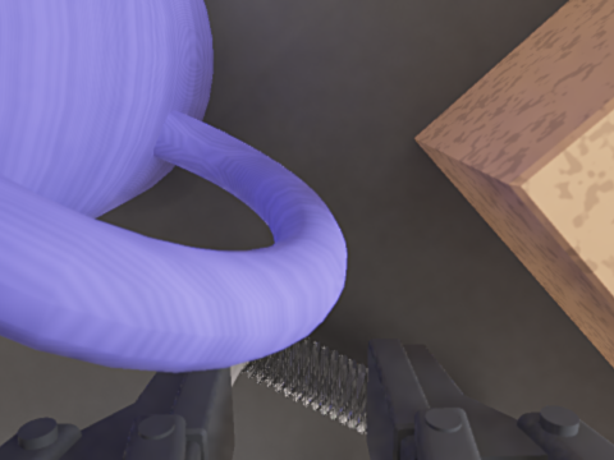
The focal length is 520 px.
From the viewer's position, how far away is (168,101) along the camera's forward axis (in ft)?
0.306

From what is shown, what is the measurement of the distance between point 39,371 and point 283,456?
0.242 ft

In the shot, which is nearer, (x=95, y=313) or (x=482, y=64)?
(x=95, y=313)

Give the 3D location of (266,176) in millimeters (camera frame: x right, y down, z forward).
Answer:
(-7, -9, 93)

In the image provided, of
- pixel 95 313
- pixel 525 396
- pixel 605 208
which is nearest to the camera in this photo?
pixel 95 313

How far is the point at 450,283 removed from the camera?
0.136 meters

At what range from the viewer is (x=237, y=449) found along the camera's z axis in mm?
151

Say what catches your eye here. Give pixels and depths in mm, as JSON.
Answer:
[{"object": "mug", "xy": [83, 148], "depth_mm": 65}]

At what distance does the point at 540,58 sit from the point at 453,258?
0.055 metres

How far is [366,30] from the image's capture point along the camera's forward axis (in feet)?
0.398

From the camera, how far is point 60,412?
0.150m

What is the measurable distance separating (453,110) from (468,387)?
0.076 m

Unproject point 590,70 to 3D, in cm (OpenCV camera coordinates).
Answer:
(3.9, -2.2, 7.1)

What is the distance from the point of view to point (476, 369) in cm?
14.2

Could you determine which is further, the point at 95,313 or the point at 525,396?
the point at 525,396

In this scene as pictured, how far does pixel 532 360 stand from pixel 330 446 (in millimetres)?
61

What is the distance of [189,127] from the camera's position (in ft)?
0.322

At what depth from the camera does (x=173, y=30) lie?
0.091 meters
